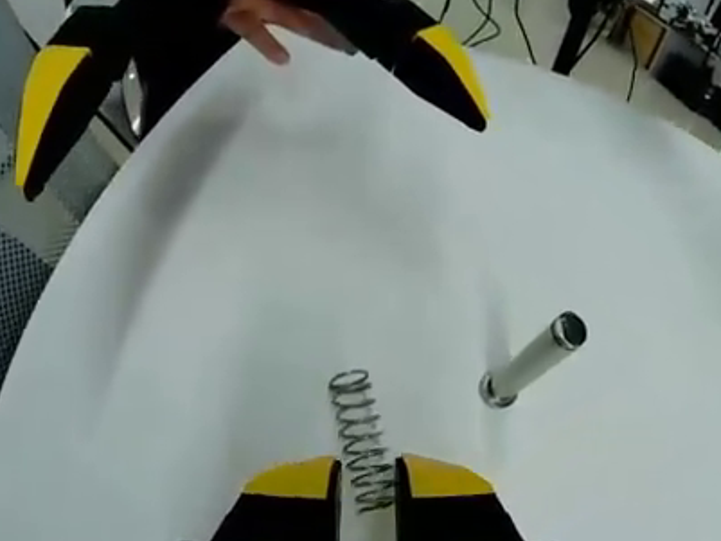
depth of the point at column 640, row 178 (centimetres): 25.8
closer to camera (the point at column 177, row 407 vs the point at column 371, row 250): point at column 177, row 407
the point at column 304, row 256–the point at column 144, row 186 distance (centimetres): 11.4
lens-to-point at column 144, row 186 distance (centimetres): 19.7
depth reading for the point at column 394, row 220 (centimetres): 19.3
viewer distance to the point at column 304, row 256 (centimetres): 17.4
